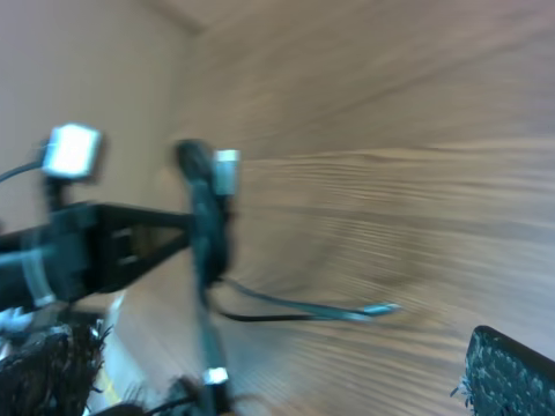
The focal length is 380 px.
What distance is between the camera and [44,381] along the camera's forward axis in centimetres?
7.5

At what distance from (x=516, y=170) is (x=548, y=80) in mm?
77

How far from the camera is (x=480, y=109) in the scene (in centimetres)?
33.1

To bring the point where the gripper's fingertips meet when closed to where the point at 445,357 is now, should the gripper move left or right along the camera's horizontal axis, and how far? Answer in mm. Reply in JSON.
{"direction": "right", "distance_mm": 134}

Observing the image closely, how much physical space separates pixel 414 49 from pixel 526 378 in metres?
0.409

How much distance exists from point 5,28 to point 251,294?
2.412 ft

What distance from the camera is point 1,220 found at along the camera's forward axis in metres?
0.800

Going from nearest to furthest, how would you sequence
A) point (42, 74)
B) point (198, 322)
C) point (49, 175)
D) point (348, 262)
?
point (49, 175)
point (348, 262)
point (198, 322)
point (42, 74)

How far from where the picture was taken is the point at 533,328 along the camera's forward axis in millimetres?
257

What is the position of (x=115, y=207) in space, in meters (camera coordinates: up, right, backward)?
(0.000, -0.120, -0.279)

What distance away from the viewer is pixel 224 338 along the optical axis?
1.788ft

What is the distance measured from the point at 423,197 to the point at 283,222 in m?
0.205

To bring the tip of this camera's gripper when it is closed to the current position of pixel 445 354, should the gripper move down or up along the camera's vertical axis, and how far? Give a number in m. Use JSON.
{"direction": "down", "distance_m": 0.084}

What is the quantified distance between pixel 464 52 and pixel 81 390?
1.326 ft

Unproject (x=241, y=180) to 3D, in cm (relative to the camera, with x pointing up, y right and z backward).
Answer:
(4.5, -6.0, -62.7)

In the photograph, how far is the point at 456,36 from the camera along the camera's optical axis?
371mm

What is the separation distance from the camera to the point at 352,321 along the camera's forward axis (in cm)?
37.9

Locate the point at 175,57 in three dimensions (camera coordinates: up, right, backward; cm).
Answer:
(39.4, -26.6, -98.0)

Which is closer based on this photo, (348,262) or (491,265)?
(491,265)

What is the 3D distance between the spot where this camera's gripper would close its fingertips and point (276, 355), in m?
0.384

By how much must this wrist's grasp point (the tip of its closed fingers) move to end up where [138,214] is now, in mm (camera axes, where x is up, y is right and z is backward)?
(29, -108, -194)

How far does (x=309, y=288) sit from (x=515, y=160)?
0.815ft

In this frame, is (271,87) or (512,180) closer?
(512,180)

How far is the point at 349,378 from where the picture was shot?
0.364m

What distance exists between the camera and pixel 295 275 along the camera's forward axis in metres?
0.462

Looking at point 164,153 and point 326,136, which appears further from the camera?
point 164,153

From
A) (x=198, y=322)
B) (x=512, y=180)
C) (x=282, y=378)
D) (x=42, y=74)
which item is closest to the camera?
(x=512, y=180)
